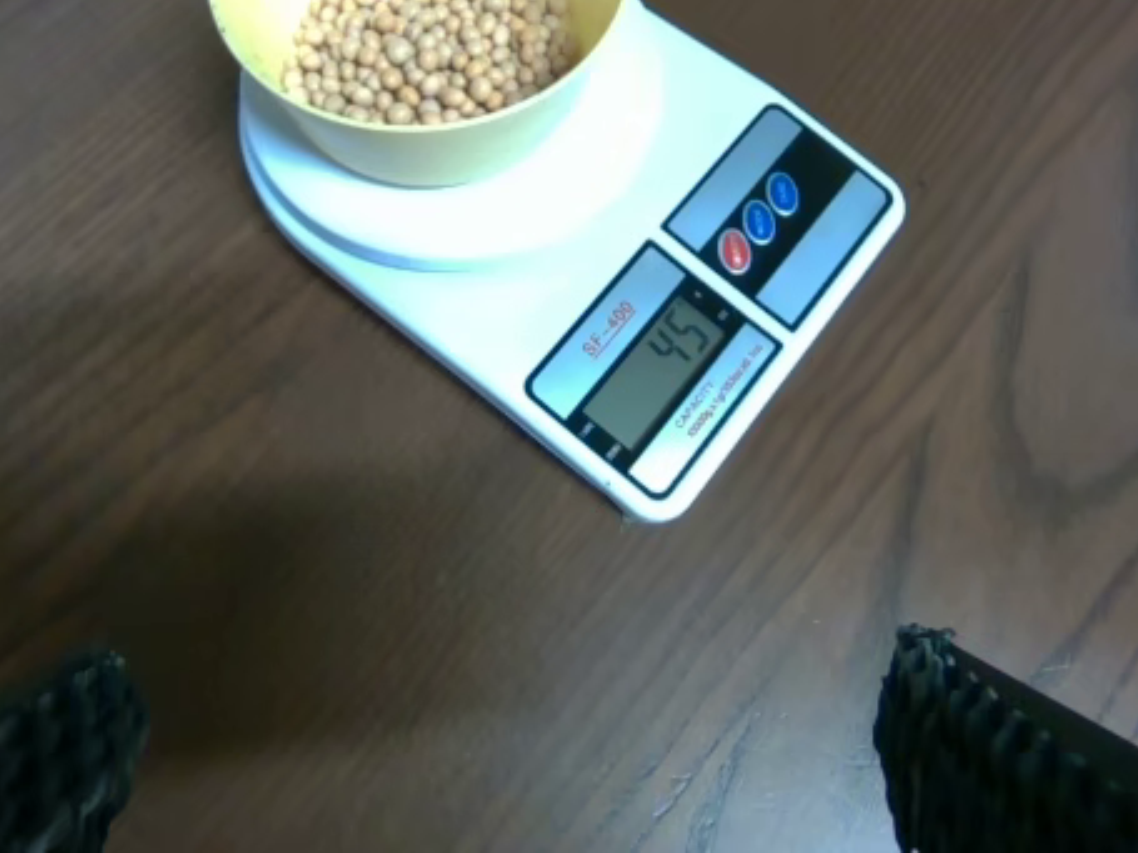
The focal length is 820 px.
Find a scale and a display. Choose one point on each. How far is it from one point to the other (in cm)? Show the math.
Scale: at (624, 278), depth: about 26.0 cm
Display: at (679, 341), depth: about 25.6 cm
Offset in the image plane: about 2.6 cm
Depth offset = 26.0 - 25.6 = 0.4 cm
Straight-line distance = sqrt(offset in the image plane^2 + depth offset^2) = sqrt(2.6^2 + 0.4^2) = 2.6 cm
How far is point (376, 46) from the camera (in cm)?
25.5
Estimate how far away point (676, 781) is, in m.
0.23
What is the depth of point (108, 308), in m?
0.28
